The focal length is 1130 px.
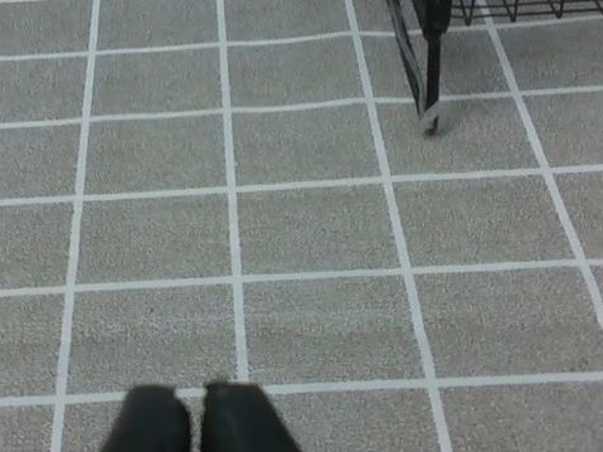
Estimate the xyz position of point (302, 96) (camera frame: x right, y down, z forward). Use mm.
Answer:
(0, -44, 387)

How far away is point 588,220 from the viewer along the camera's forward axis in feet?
1.129

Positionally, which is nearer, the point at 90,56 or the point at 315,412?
the point at 315,412

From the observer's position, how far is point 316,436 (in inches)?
11.37

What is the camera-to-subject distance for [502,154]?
0.365 m

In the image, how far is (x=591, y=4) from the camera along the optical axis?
0.424 m

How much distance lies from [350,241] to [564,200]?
0.066 m

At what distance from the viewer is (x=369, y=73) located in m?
0.396

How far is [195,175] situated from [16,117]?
70 mm

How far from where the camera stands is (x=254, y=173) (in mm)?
360

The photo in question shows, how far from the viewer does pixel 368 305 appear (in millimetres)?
320

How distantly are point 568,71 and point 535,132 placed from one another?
0.117 feet

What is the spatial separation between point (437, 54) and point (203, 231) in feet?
0.294

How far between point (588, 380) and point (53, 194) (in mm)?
166

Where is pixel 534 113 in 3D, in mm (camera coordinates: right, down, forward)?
(75, -37, 380)

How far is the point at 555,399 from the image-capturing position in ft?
0.976

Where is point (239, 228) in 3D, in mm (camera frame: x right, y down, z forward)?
(-18, 1, 341)

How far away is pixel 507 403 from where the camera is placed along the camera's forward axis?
0.974 feet

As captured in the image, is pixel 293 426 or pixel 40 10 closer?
pixel 293 426

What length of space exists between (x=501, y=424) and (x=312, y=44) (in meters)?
0.169

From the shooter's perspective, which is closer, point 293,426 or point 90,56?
point 293,426
